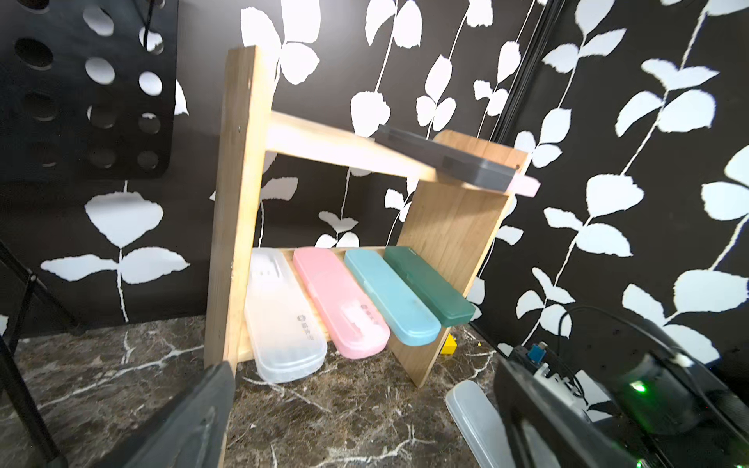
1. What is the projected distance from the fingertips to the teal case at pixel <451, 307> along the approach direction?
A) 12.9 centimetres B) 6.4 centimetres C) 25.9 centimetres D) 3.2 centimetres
C
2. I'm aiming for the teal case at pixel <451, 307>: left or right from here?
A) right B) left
A
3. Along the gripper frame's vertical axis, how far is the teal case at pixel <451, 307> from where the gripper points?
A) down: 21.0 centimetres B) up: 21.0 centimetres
A
